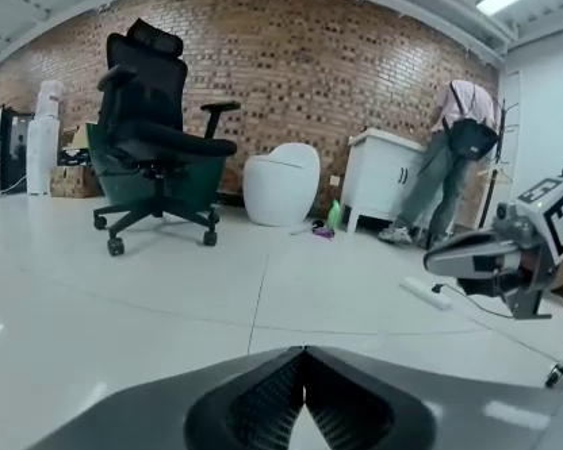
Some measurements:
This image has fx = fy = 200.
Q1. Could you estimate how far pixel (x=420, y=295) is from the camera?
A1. about 60.6 centimeters

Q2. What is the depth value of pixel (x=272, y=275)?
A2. about 66.7 centimeters

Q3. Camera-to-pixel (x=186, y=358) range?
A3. about 30.0 centimeters

